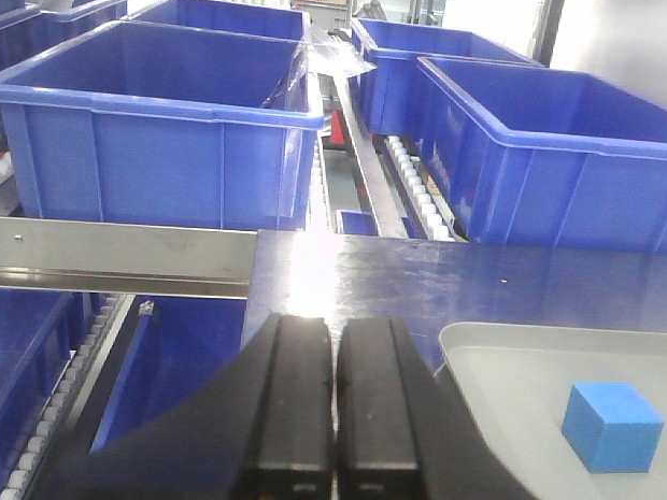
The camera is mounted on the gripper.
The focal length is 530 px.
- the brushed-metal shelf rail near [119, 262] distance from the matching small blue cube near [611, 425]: 54.7 cm.
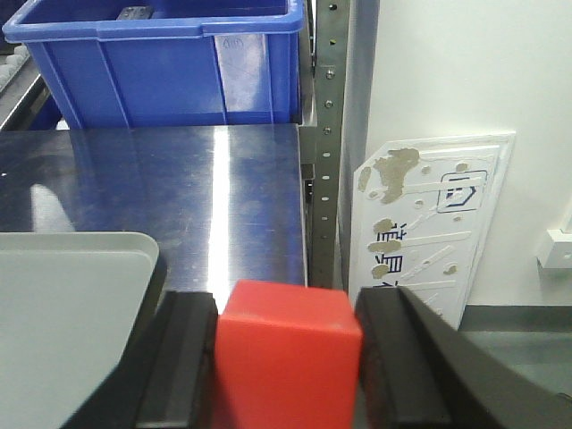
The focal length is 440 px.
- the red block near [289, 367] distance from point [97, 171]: 49.3 cm.
